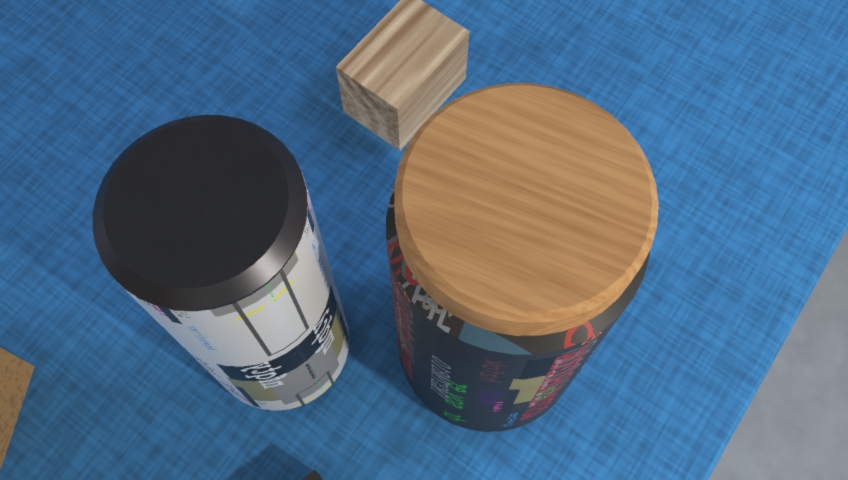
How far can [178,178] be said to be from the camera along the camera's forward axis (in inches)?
8.15

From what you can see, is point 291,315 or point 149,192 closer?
point 149,192

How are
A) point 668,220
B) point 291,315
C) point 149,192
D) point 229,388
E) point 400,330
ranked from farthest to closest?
1. point 668,220
2. point 229,388
3. point 400,330
4. point 291,315
5. point 149,192

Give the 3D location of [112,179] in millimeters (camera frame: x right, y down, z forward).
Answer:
(-77, -15, 207)

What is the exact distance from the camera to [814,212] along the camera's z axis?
0.350 meters

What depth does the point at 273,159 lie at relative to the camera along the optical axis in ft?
0.686

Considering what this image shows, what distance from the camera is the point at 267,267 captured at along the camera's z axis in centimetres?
20.1

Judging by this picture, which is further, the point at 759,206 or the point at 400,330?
the point at 759,206

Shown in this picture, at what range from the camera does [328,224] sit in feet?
1.143

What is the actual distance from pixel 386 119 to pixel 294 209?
0.145m

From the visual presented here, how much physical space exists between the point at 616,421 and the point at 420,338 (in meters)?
0.119

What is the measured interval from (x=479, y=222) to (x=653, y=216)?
4.1 centimetres

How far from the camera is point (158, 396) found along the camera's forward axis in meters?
0.321

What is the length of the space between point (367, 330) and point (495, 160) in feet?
0.476

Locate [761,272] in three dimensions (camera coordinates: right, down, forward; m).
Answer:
(0.136, 0.013, 0.340)

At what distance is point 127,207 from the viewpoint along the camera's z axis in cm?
20.4

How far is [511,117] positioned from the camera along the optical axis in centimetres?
20.7

